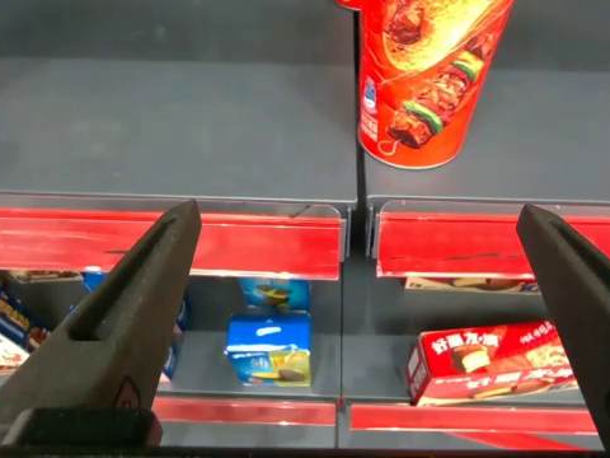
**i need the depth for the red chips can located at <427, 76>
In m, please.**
0.196

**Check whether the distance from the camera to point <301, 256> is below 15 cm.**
No.

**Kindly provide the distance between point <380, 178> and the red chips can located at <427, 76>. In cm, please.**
6.2

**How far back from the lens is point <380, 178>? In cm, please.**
23.7

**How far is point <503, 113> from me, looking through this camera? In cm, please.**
26.3

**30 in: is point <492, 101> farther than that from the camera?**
No.

